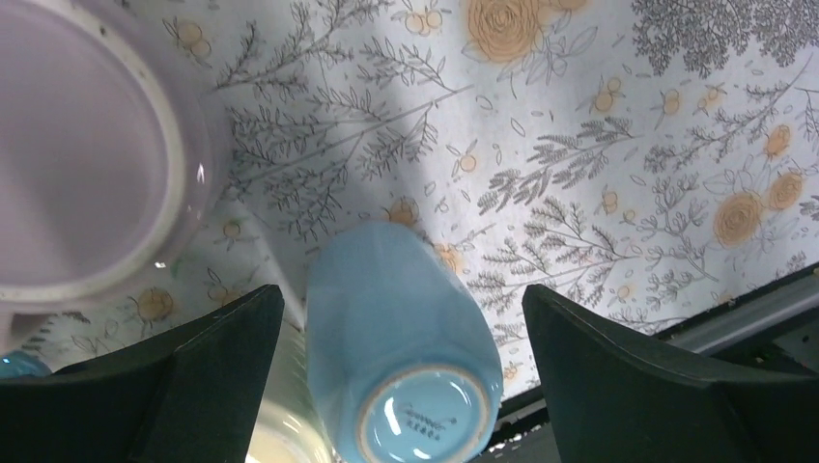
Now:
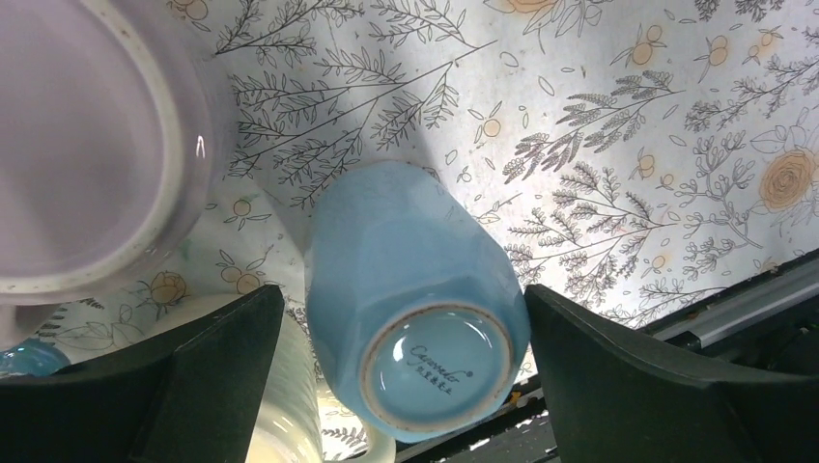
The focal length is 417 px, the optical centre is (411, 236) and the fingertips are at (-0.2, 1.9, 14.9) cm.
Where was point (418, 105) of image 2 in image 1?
[400, 141]
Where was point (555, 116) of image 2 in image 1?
[526, 154]
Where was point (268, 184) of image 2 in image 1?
[258, 208]
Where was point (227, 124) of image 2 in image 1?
[223, 152]
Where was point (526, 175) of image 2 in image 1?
[500, 207]
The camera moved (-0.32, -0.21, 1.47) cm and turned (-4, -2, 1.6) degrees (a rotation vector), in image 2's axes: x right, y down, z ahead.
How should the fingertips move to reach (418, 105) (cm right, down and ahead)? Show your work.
Same point in image 1: (400, 141)
Lens distortion: small
Corrected for the turn = (400, 141) rotated by (4, 2, -1.6) degrees = (411, 110)
Shift in x = 411 - 418 = -7 px, too small to triangulate
Depth: about 20.3 cm
Right of the camera = (x - centre x) * depth / focal length = (418 - 411) * 20.3 / 417 = 0.3 cm
Down from the camera = (y - centre y) * depth / focal length = (105 - 236) * 20.3 / 417 = -6.4 cm
From the fingertips = (right, down, depth) - fingertips = (0.3, -6.4, 20.3) - (-0.2, 1.9, 14.9) = (0.5, -8.3, 5.4) cm
Between the fingers? no
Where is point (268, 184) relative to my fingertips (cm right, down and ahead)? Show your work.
Same point in image 1: (258, 208)
Lens distortion: small
Corrected for the turn = (258, 208) rotated by (4, 2, -1.6) degrees = (272, 183)
Shift in x = 272 - 268 = 4 px, too small to triangulate
Depth: about 20.3 cm
Right of the camera = (x - centre x) * depth / focal length = (268 - 411) * 20.3 / 417 = -7.0 cm
Down from the camera = (y - centre y) * depth / focal length = (184 - 236) * 20.3 / 417 = -2.5 cm
From the fingertips = (right, down, depth) - fingertips = (-7.0, -2.5, 20.3) - (-0.2, 1.9, 14.9) = (-6.8, -4.4, 5.4) cm
Between the fingers? no
